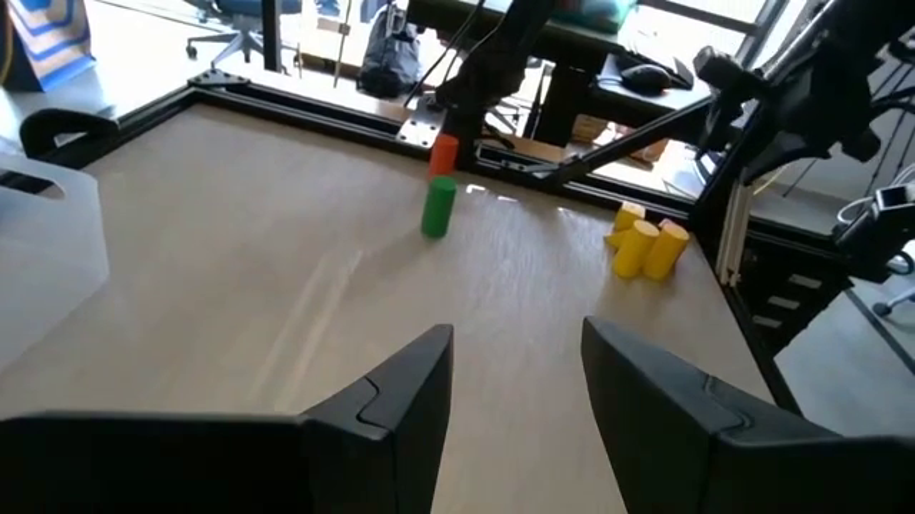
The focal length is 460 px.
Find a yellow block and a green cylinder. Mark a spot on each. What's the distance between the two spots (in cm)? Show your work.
Yellow block: pixel (639, 237), depth ≈ 50.5 cm
Green cylinder: pixel (443, 186), depth ≈ 48.1 cm
Difference in the image plane ≈ 21.9 cm
Depth difference = 50.5 - 48.1 = 2.4 cm
Distance = √(difference in the image plane² + depth difference²) = √(21.9² + 2.4²) = 22.0 cm
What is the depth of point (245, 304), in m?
0.381
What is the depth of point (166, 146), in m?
0.532
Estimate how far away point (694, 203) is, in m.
0.681
